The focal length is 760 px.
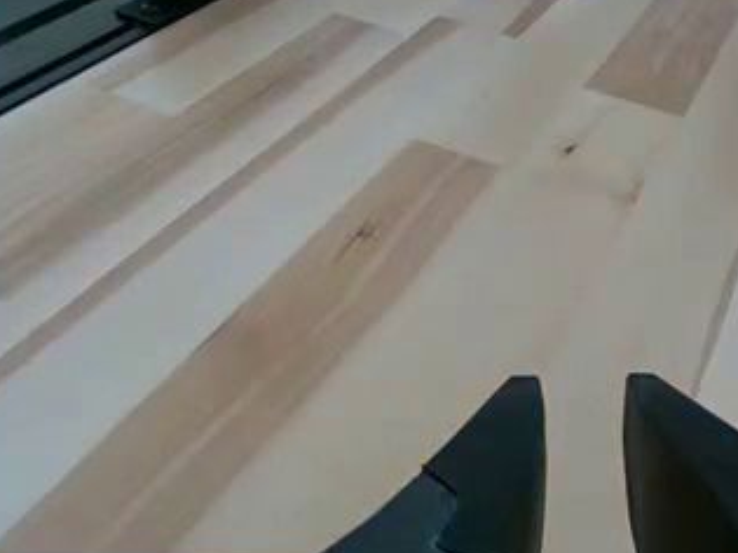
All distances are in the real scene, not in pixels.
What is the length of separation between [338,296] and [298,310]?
1.3cm

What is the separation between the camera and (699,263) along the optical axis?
24.4cm

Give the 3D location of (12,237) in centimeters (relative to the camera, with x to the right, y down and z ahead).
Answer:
(-11.1, -1.2, 26.5)

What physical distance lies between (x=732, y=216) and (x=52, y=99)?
0.875 feet

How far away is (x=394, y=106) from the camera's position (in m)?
0.318

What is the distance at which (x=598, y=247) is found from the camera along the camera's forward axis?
0.252 m

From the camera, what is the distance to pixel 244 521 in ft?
0.614

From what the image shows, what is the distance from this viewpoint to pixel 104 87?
0.330m

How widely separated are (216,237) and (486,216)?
3.56 inches

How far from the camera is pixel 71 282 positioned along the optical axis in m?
0.249

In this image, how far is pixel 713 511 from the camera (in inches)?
2.44

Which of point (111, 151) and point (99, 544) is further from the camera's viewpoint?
point (111, 151)

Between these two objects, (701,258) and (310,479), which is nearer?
(310,479)

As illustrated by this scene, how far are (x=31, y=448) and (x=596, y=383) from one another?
0.148m

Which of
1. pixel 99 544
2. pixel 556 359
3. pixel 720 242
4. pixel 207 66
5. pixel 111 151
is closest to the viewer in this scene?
pixel 99 544

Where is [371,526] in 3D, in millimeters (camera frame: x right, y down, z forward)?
(0, 21, 65)

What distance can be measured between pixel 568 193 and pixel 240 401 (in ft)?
0.456

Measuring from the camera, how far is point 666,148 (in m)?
0.292

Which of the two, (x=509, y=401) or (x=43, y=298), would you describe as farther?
(x=43, y=298)

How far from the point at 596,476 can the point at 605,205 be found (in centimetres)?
11.4

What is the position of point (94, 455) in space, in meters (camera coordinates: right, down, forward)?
(-0.067, 0.045, 0.203)

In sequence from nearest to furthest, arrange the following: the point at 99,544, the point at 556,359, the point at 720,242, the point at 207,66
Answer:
the point at 99,544 → the point at 556,359 → the point at 720,242 → the point at 207,66

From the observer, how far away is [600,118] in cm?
31.0
